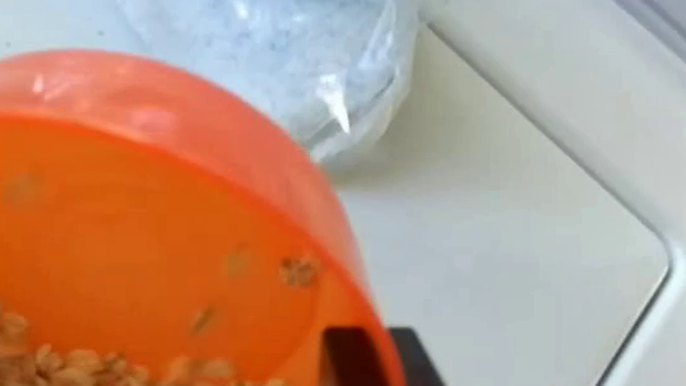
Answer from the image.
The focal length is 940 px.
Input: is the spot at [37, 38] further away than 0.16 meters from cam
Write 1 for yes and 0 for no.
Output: 1
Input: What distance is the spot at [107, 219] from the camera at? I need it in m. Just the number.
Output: 0.181
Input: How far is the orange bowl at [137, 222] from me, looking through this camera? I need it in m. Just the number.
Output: 0.181
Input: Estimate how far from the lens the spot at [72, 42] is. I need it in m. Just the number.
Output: 0.356
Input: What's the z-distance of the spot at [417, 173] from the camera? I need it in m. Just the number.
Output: 0.394
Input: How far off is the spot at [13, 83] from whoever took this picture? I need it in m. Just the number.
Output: 0.132
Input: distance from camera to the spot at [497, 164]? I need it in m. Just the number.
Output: 0.414
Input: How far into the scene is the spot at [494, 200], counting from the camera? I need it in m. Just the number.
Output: 0.405
